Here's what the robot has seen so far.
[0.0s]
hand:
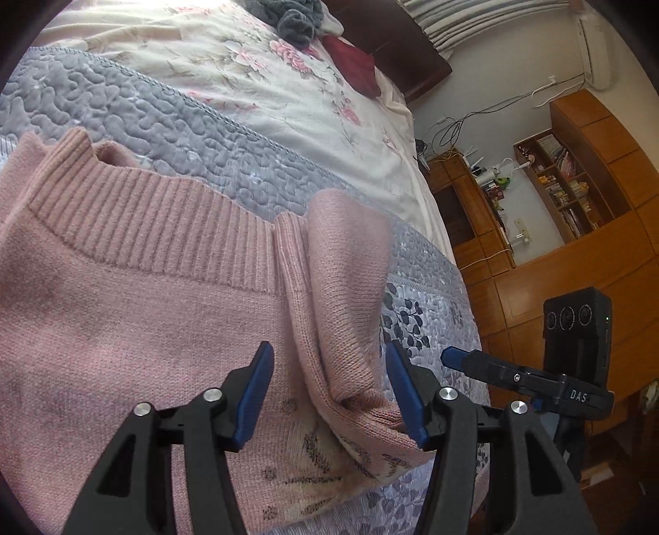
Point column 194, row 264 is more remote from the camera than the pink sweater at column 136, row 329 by thirty-one millimetres.
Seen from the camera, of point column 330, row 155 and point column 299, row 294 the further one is point column 330, row 155.
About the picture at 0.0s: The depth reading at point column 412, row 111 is one thousand five hundred fifty-one millimetres.
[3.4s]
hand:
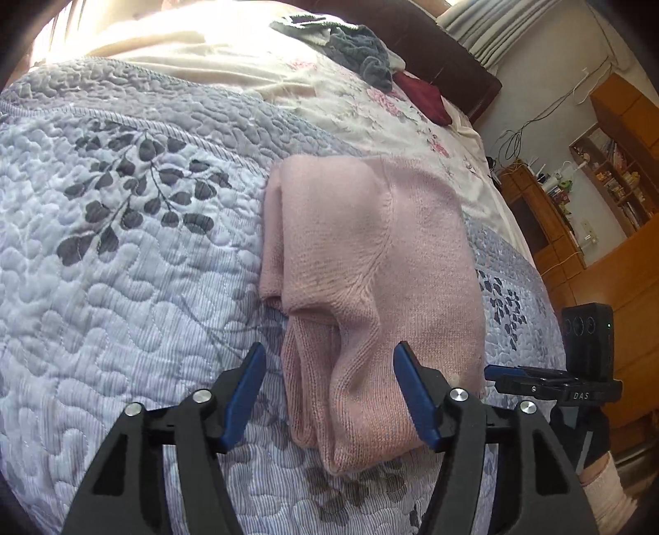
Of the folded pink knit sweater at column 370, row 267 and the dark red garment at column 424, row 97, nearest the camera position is the folded pink knit sweater.
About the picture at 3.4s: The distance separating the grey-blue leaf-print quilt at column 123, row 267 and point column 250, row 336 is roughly one hundred two millimetres.
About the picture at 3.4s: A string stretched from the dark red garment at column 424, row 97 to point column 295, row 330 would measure one thousand two hundred forty-seven millimetres.
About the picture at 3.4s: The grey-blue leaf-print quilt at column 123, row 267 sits one hundred twenty-seven millimetres from the camera.
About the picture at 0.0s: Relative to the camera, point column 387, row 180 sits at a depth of five hundred sixty-seven millimetres.
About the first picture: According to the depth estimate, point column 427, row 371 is ninety-three millimetres from the camera.
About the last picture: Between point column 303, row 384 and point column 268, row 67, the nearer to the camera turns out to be point column 303, row 384.
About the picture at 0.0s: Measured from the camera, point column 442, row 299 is five hundred seventeen millimetres away.
